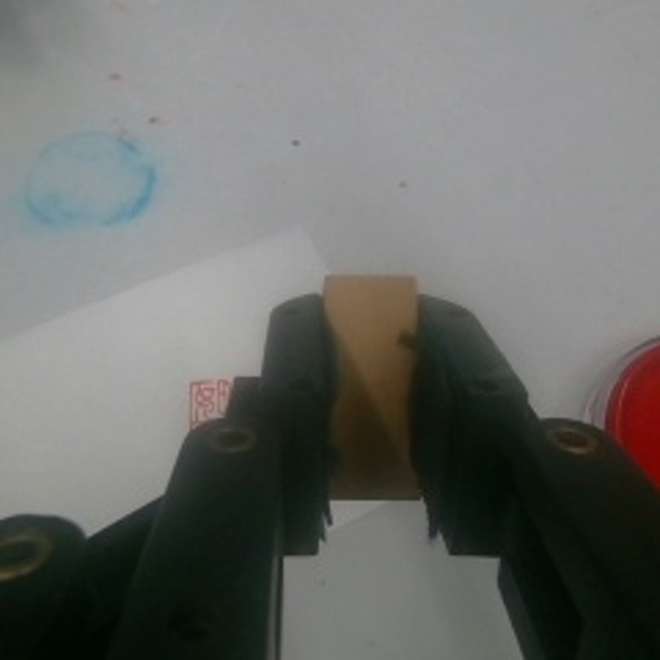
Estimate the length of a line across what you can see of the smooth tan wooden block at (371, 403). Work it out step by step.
True size ≈ 3.7 cm
Opposite edges: (371, 276), (371, 499)
Size in the image = 499 - 276 = 223 px
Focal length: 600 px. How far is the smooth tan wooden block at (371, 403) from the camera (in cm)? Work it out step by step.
Distance = focal length × true size / size in the image = 600 × 3.7 / 223 = 10.0 cm
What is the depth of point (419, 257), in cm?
21.7
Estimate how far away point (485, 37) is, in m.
0.26
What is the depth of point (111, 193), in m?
0.22
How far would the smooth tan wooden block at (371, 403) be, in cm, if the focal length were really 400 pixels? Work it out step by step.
Distance = focal length × true size / size in the image = 400 × 3.7 / 223 = 6.6 cm
